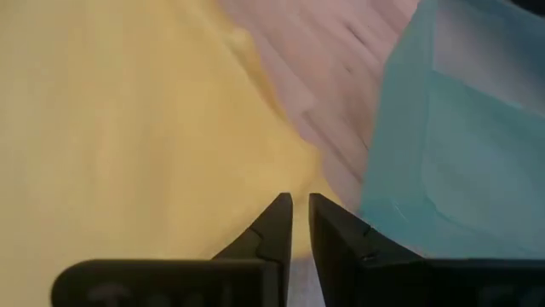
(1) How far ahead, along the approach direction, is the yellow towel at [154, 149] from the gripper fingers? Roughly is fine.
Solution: 63 millimetres
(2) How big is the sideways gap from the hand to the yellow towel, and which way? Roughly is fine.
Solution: left 83 millimetres
